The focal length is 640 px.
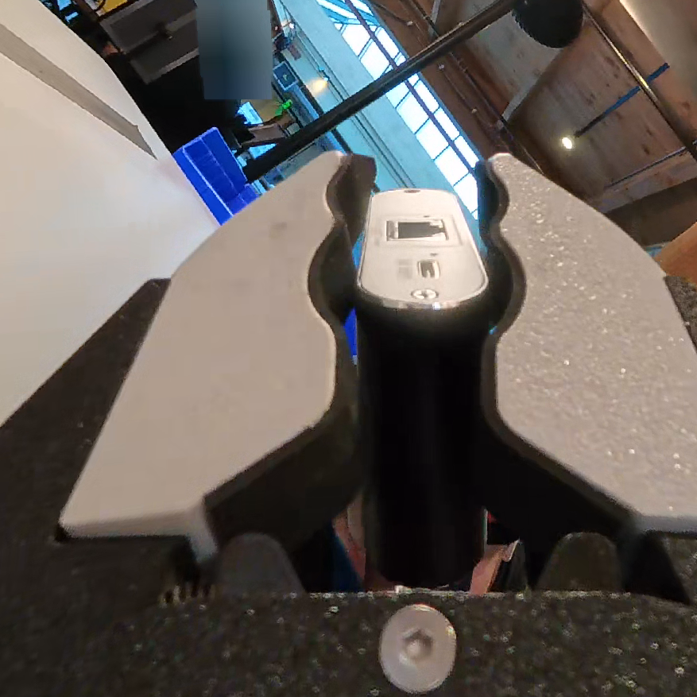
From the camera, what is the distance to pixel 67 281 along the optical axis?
279mm

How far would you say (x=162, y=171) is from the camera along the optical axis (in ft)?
2.194

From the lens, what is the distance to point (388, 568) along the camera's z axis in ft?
0.421

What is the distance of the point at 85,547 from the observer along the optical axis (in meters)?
0.069

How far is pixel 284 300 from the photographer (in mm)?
91

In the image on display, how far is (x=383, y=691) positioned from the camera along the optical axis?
0.054 metres

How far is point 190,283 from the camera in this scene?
9.5 cm

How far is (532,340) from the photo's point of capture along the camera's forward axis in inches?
3.24
